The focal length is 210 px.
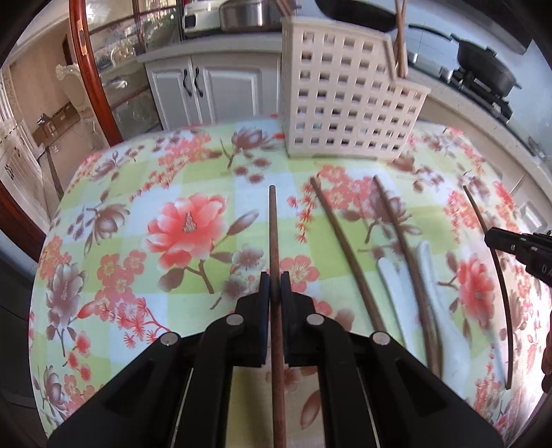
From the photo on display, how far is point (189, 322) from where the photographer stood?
12.9 cm

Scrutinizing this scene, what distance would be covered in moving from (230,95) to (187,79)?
0.748 ft

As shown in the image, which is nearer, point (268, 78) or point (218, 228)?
point (218, 228)

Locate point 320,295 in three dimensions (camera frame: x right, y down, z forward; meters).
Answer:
(0.032, 0.048, 0.142)

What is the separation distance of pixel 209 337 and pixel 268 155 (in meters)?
0.198

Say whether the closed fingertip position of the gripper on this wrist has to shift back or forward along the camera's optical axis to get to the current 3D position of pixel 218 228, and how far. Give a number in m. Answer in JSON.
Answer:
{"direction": "forward", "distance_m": 0.042}

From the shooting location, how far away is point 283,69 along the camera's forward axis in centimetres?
17.8

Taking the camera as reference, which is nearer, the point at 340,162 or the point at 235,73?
the point at 340,162

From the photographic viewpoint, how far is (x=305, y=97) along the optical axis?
16.1cm

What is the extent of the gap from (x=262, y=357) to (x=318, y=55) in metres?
0.197

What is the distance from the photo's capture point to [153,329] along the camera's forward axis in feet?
0.405

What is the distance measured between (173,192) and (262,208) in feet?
0.308

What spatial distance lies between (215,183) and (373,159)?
7.17 inches

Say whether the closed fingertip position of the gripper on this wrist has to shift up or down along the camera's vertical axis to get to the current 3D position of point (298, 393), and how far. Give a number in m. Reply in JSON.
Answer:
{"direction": "down", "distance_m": 0.071}

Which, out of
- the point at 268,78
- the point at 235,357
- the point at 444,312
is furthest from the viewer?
the point at 268,78

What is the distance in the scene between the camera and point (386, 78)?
0.137 meters

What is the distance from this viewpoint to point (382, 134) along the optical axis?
19.3 cm

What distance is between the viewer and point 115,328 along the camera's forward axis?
0.391 ft

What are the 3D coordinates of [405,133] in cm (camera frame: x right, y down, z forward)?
(14.5, -10.4, 18.9)

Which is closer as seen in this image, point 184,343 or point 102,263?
point 184,343

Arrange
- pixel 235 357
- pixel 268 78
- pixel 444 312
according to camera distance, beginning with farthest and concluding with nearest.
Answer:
pixel 268 78 → pixel 444 312 → pixel 235 357

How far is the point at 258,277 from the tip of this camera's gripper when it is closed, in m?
0.023

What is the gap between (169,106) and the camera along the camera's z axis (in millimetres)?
820

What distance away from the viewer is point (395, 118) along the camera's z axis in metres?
0.177

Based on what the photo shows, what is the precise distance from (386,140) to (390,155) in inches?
0.99

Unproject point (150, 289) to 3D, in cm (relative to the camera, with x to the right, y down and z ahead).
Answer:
(-9.7, 4.9, 14.0)

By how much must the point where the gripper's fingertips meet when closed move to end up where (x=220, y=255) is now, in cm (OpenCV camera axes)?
(-4.1, -1.3, 2.8)
